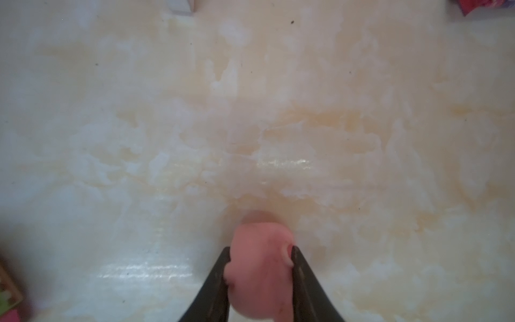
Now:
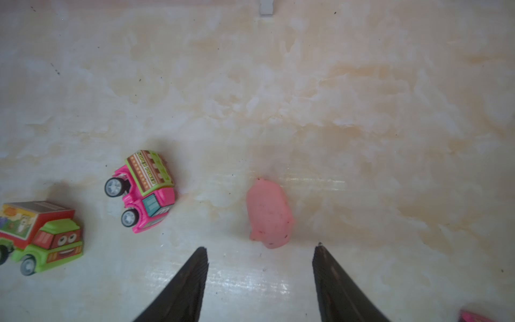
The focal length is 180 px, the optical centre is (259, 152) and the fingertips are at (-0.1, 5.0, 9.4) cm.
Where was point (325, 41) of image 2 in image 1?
[275, 67]
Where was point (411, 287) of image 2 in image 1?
out of view
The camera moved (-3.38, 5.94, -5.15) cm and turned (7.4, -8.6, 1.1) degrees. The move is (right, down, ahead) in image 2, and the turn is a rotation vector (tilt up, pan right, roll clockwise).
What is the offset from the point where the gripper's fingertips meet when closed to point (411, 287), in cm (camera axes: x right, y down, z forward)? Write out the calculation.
In image 1: out of view, so can't triangulate
Estimated depth: about 13.8 cm
Right of the camera: about 11.6 cm
Down from the camera: about 9.7 cm
Offset = (right, down, depth) - fingertips = (11.6, 9.7, 13.8) - (-0.1, 5.0, 9.4) = (11.7, 4.7, 4.4) cm
Between the fingers? no
